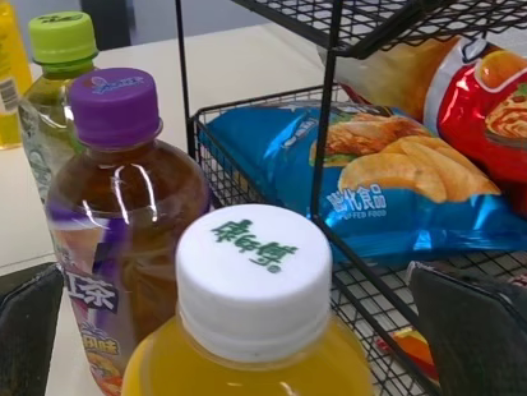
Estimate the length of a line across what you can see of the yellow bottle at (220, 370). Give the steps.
Actual size ≈ 5.8 cm
Edge pixels: (126, 370), (369, 370)
Size in pixels = 369 - 126 = 243 px
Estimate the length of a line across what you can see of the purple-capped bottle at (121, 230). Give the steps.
Actual size ≈ 5.7 cm
Edge pixels: (56, 250), (207, 205)
Size in pixels = √((207 - 56)² + (250 - 205)²) = 158 px
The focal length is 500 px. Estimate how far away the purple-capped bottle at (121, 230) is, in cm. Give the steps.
Distance = focal length · actual size / size in pixels = 500 · 5.7 / 158 = 18.0 cm
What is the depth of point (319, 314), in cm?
9.3
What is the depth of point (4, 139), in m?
0.45
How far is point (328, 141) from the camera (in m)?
0.26
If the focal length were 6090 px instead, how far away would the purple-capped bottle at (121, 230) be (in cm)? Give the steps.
Distance = focal length · actual size / size in pixels = 6090 · 5.7 / 158 = 219.7 cm
